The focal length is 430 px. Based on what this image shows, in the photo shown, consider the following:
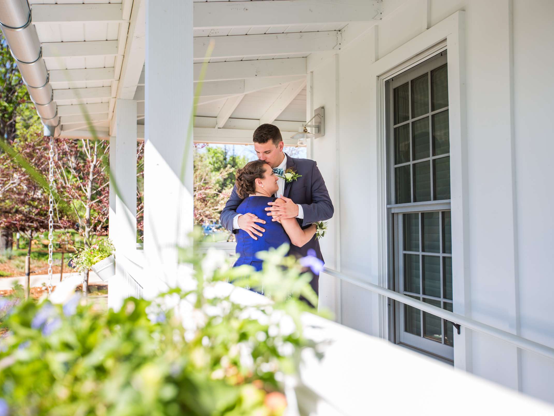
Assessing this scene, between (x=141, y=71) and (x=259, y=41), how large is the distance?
124 centimetres

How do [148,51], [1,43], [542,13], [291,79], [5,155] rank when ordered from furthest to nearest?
[1,43] > [5,155] > [291,79] > [542,13] > [148,51]

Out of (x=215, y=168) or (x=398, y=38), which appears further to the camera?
(x=215, y=168)

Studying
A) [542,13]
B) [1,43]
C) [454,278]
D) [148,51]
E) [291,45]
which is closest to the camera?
[148,51]

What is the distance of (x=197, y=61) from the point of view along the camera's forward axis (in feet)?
14.3

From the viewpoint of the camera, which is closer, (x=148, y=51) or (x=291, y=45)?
(x=148, y=51)

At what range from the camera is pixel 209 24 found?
318 centimetres

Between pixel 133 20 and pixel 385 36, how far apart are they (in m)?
1.90

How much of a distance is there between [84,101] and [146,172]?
13.8 ft

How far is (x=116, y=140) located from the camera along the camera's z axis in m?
5.27

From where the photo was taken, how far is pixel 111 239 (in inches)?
264

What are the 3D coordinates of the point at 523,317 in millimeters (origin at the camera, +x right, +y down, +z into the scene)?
(1246, 550, 2168)

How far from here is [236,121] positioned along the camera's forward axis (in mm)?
6820

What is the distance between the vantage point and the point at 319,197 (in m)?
3.20

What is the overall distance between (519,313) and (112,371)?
222 cm

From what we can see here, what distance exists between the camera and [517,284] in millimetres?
2209

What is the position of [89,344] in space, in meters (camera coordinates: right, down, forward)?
(-0.25, 0.18, 0.58)

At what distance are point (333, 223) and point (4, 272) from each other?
10221mm

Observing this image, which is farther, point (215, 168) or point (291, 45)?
point (215, 168)

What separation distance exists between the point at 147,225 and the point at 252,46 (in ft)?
8.72

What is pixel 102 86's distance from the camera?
503cm

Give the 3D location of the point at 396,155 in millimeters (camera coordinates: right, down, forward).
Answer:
(913, -402, 3284)

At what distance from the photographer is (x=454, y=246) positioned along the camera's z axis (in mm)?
2607
